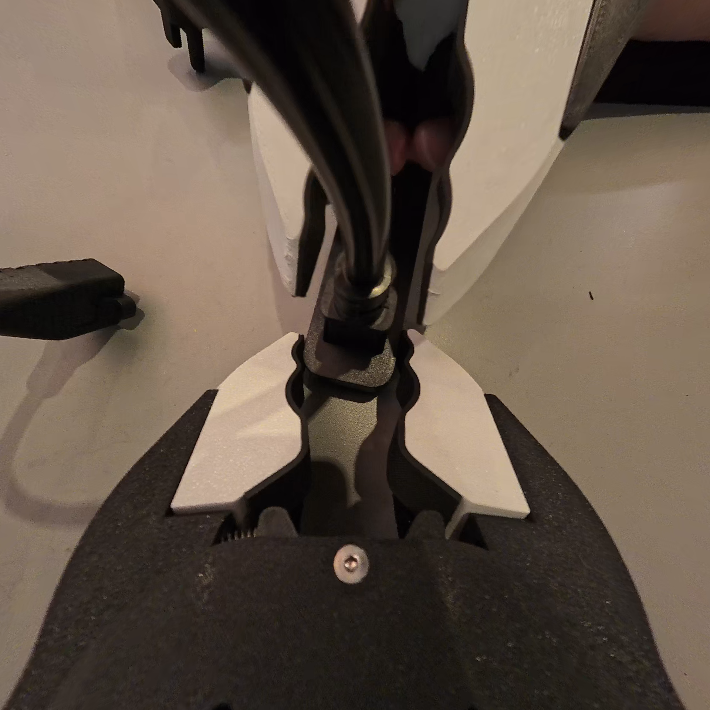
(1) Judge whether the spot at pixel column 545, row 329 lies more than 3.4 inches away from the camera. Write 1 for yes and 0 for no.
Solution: 1
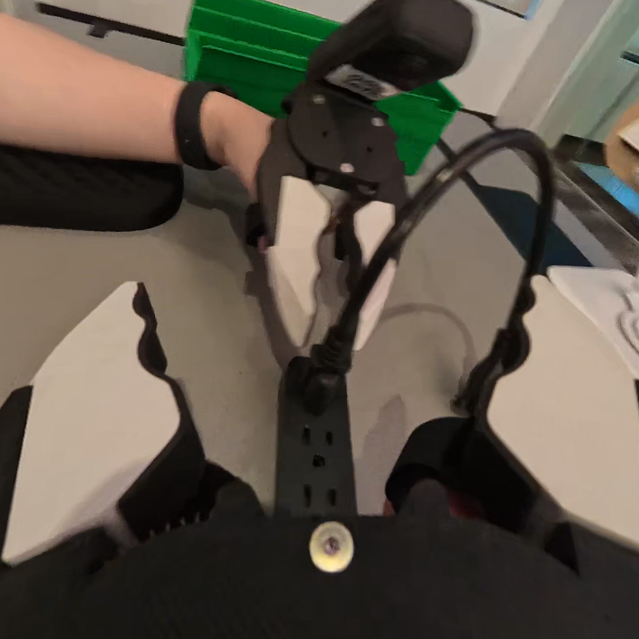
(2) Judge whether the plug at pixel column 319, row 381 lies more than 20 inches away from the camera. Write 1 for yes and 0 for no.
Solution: 0
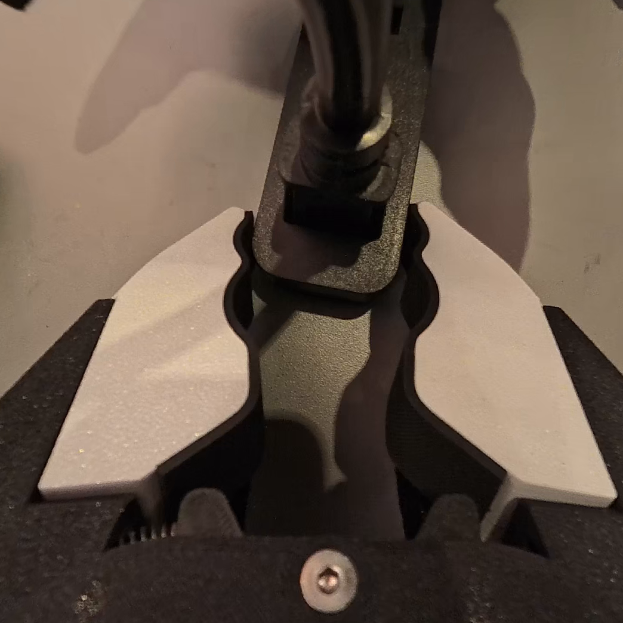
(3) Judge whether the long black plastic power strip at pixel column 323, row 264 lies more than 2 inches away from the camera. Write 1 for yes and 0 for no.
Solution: 1
